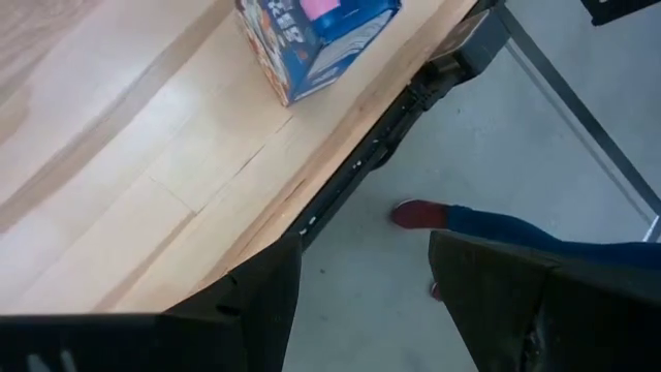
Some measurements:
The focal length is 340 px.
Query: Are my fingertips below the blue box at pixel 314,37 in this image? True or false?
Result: true
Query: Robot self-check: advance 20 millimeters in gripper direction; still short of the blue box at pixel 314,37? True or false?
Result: true
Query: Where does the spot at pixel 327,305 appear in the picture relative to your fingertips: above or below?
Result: below
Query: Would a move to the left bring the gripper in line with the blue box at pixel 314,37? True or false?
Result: true
